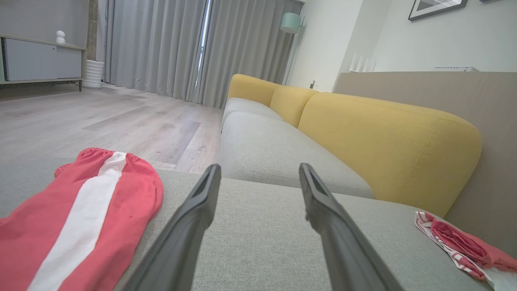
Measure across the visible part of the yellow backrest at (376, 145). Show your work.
True size ≈ 109.2 cm
Opposite edges: (299, 124), (472, 172)
Size in pixels = sqrt((472 - 299)^2 + (172 - 124)^2) = 180 px
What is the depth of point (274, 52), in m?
3.44
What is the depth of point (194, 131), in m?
1.95
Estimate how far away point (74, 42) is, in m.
2.39
